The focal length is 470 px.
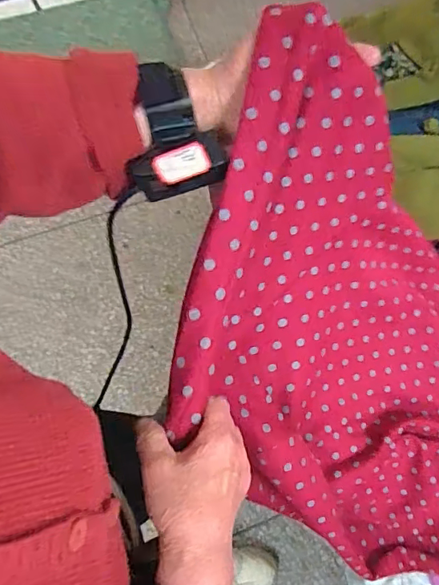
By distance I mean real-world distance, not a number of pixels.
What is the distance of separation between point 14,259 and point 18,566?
158.2 centimetres

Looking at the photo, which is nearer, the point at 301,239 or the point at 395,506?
the point at 301,239

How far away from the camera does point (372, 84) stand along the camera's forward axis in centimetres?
40.1

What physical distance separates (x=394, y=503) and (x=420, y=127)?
61.6cm

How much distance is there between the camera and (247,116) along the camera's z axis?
36.7cm

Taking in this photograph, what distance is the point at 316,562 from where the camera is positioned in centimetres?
104.4

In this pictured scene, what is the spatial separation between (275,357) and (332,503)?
0.172 m

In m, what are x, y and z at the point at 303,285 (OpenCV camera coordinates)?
(0.086, -0.004, 0.463)

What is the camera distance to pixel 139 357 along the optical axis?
1446 millimetres

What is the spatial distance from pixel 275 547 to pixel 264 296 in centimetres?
90.1

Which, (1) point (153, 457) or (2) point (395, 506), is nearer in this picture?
(1) point (153, 457)

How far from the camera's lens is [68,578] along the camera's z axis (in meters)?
0.237

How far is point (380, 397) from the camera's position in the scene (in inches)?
21.45

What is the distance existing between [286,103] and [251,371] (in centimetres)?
23.2

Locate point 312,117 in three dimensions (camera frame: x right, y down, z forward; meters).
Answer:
(0.082, -0.141, 0.402)

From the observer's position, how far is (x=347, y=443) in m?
0.515

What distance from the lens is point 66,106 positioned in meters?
0.379

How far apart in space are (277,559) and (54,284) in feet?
3.397

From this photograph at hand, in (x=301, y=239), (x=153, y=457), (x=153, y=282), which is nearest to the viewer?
(x=153, y=457)

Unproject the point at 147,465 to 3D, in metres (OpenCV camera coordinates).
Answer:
(-0.045, 0.124, 0.347)

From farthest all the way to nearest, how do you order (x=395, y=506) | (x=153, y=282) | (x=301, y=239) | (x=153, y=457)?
(x=153, y=282) > (x=395, y=506) > (x=301, y=239) > (x=153, y=457)

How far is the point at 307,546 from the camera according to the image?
3.499 ft
